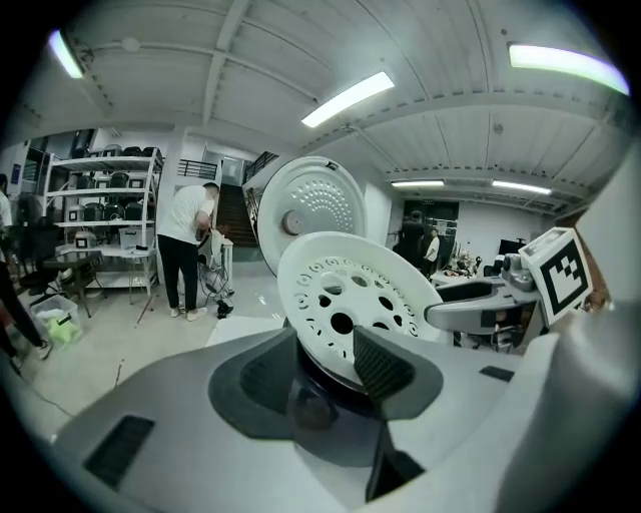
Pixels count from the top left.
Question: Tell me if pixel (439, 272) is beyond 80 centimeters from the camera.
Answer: yes

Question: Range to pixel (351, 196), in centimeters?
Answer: 33.1 centimeters

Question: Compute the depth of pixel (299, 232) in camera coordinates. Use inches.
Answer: 10.3 inches

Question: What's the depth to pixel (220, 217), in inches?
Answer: 179.6 inches

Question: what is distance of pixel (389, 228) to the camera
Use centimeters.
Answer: 430.9 centimeters

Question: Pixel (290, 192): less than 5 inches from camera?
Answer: no

